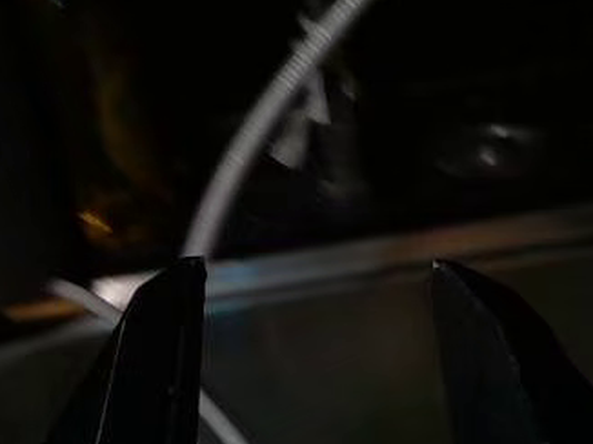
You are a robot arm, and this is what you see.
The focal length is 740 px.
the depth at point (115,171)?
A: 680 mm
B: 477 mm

B

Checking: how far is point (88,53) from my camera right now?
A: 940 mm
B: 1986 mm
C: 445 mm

C

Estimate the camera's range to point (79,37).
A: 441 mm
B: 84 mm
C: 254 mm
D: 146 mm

A

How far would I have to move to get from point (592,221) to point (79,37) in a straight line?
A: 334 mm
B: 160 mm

A

